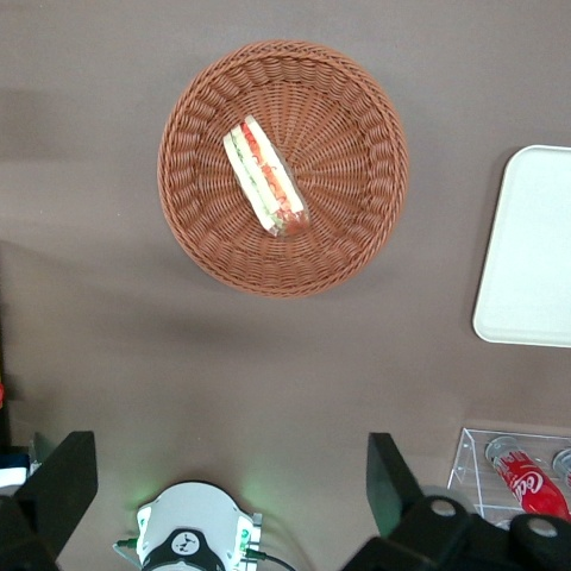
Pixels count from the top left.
**Question:** With the basket seen at (362, 227) in the right hand and the sandwich in the left, each pinched across its width, which hand has the larger gap between its fingers, right arm or left arm?
**Answer:** Right arm.

**Question:** Shooting from very close at one fixed distance, which of the basket seen at (362, 227) or the sandwich would need more photos stitched together to cover all of it?
**Answer:** The basket.

